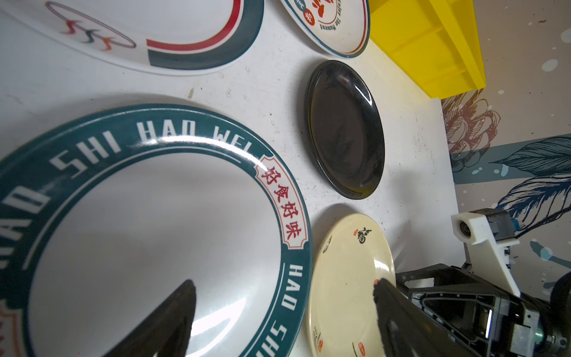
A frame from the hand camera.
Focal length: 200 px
1. Up or down in my own frame, to aim at the round glossy black plate at (343, 124)? Tell me briefly.
Up, as the camera sees it.
2. How far must the end effector move forward until its tips are level with the round glossy black plate at (343, 124) in cm? Tell me briefly.
About 18.4 cm along the axis.
3. What's the approach-axis offset to the glossy round HAO WEI plate at (149, 197) from the fingertips in cm? Tell me briefly.
3.6 cm.
4. Alignment to the glossy round HAO WEI plate at (149, 197), two components please: lateral and vertical. Give it in cm. Tell me briefly.
Adjust 7.5 cm to the left and 2.5 cm up.
5. Estimate the left/right move needed to align the gripper with the round glossy black plate at (343, 124). Give it in cm. Tell me briefly.
It comes to 7.6 cm to the right.
